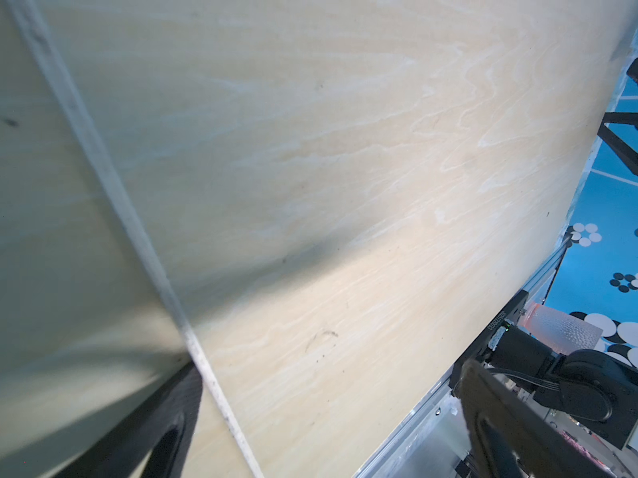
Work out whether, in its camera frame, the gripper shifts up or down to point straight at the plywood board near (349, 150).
Up
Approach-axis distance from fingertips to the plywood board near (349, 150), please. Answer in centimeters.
3.8 cm
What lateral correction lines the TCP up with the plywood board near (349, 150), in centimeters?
Right: 0.9 cm
